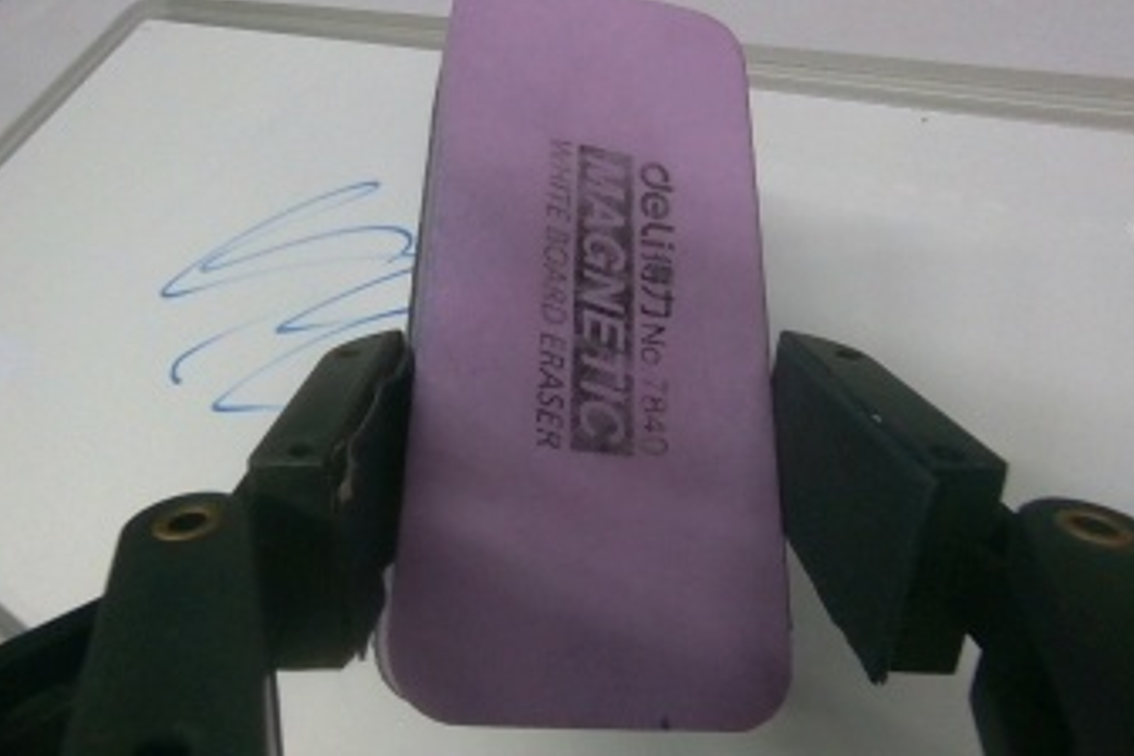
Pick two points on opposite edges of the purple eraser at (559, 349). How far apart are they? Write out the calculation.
Physical span ~ 4.5 cm
Opposite edges: (416, 349), (767, 349)
Apparent span = 767 - 416 = 351 px
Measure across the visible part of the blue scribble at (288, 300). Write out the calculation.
Physical span ~ 8.8 cm
Opposite edges: (170, 379), (400, 226)
Apparent span = sqrt((400 - 170)**2 + (379 - 226)**2) = 276 px
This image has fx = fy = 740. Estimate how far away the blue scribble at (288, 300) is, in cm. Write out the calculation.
Depth = focal length * physical span / apparent span = 740 * 8.8 / 276 = 23.6 cm
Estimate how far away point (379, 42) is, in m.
0.294
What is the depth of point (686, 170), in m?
0.105
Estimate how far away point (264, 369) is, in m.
0.223
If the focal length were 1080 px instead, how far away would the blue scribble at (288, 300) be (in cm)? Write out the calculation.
Depth = focal length * physical span / apparent span = 1080 * 8.8 / 276 = 34.4 cm
